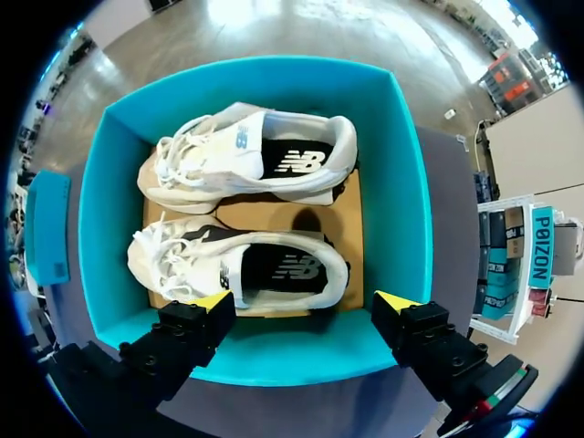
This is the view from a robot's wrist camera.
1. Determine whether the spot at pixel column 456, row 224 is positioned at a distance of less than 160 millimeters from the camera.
No.
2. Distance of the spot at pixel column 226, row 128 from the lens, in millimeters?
156 millimeters.
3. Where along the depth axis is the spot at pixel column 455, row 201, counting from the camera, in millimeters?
301 millimeters.
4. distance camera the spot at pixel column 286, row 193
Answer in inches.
9.0 inches.
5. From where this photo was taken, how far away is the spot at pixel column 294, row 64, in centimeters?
14.2 centimeters.
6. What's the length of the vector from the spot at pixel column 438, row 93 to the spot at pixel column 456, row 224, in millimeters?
2022 millimeters.
